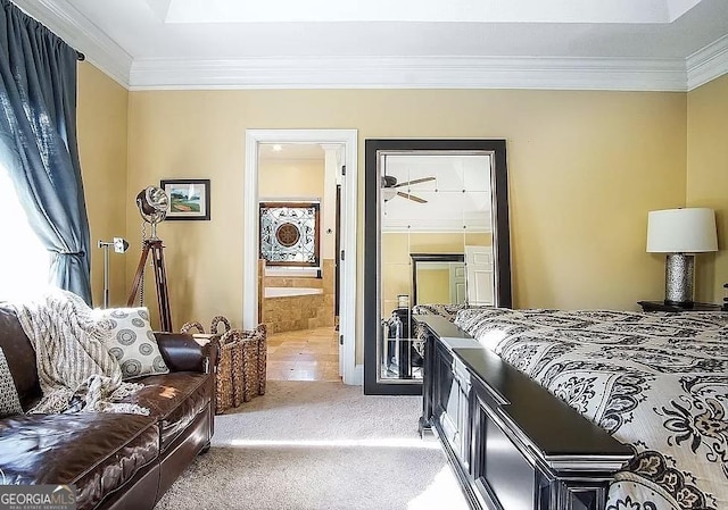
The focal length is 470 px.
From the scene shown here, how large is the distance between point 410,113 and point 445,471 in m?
2.67

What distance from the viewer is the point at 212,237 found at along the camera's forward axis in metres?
3.85

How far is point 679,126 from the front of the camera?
380cm

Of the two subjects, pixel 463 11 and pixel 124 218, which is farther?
pixel 124 218

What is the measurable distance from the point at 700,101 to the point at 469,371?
135 inches

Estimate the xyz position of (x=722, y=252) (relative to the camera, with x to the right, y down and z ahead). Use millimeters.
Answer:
(2694, -17, 3518)

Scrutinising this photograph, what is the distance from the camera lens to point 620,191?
12.4 ft

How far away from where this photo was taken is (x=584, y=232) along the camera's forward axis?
12.4 feet

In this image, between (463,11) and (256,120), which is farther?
(256,120)

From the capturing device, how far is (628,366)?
1.21 m

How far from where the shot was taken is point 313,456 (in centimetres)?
248

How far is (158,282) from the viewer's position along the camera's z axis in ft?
11.4

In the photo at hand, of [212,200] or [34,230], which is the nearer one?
[34,230]

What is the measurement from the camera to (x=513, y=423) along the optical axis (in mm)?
1072

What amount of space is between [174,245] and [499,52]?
300cm

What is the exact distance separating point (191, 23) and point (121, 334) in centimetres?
213

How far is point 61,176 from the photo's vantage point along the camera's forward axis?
2744 millimetres

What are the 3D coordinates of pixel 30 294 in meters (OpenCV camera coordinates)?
(-1.62, 0.19, 2.27)

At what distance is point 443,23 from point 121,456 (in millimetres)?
3049

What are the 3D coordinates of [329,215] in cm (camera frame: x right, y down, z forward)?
(-57, -65, 764)

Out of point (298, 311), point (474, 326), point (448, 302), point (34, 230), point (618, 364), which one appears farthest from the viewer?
point (298, 311)

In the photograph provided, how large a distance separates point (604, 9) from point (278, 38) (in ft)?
7.33

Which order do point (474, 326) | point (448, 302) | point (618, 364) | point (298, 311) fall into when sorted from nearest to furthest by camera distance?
point (618, 364)
point (474, 326)
point (448, 302)
point (298, 311)
